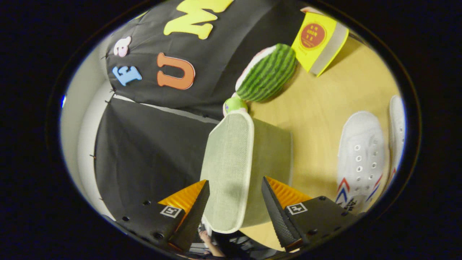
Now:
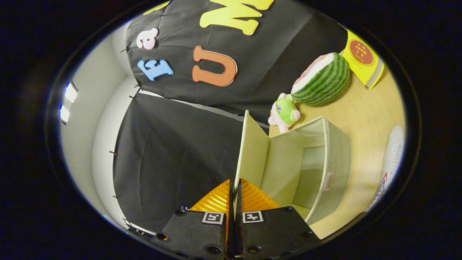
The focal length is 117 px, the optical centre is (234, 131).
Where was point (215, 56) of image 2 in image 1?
[175, 61]
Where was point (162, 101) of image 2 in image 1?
[133, 105]
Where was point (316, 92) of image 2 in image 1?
[253, 87]
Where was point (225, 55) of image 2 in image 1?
[183, 60]
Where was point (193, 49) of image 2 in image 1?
[157, 56]
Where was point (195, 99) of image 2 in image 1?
[161, 103]
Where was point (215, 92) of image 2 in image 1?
[178, 95]
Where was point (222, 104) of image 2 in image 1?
[186, 106]
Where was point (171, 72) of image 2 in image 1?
[140, 77]
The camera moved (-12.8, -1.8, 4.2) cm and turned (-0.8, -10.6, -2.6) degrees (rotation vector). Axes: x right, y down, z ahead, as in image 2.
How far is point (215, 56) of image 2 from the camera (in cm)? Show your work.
Same point in image 1: (175, 61)
Lens distortion: too large to triangulate
Depth ≈ 51.0 cm
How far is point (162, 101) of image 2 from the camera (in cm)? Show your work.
Same point in image 1: (133, 105)
Lens distortion: too large to triangulate
Depth ≈ 92.2 cm
